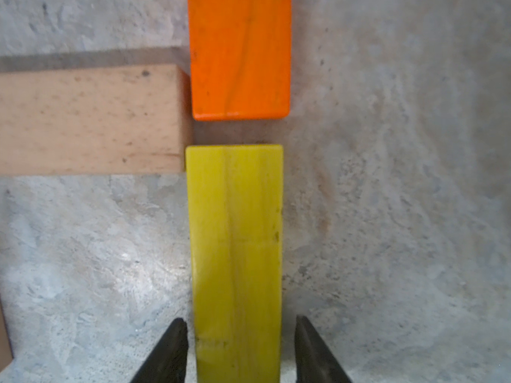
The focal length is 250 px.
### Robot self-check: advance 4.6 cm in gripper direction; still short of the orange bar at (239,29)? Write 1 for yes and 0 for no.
0

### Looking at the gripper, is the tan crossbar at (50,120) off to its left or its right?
Should be left.

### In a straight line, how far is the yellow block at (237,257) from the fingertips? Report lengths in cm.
That's about 3.3 cm.

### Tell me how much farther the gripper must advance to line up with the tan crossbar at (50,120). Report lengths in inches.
Close to 0.6 in.

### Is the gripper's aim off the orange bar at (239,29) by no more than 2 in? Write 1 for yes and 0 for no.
0

